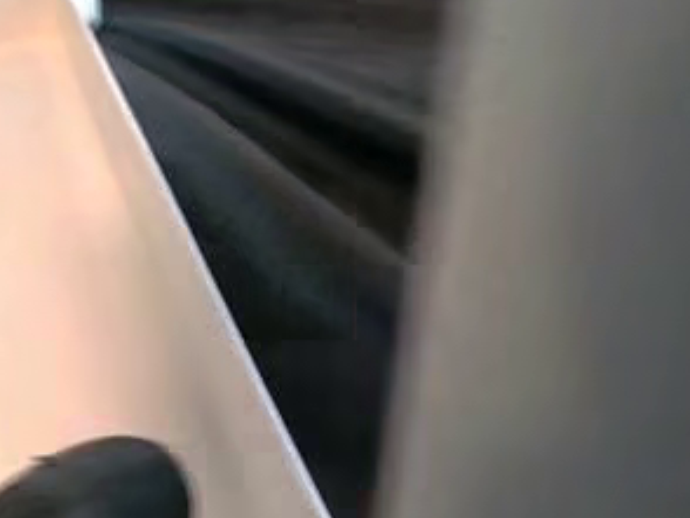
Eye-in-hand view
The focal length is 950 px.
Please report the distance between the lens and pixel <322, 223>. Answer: approx. 235 millimeters
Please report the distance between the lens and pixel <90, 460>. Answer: approx. 86 millimeters
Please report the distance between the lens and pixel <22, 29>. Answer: approx. 366 millimeters
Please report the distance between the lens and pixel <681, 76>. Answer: approx. 88 millimeters
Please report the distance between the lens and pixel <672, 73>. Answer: approx. 89 millimeters
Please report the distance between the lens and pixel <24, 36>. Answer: approx. 362 millimeters
